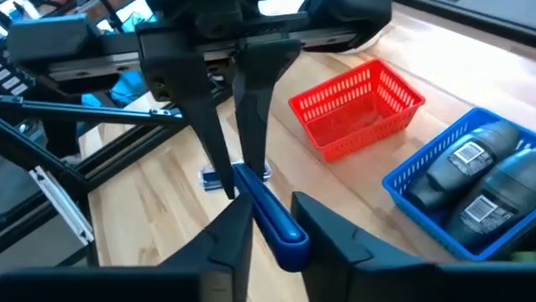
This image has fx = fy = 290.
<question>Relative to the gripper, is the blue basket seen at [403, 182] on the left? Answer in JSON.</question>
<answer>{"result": false}</answer>
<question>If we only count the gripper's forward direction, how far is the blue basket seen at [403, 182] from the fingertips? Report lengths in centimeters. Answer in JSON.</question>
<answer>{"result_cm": 21.3}</answer>
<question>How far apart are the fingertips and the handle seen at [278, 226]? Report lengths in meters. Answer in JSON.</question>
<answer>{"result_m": 0.023}</answer>
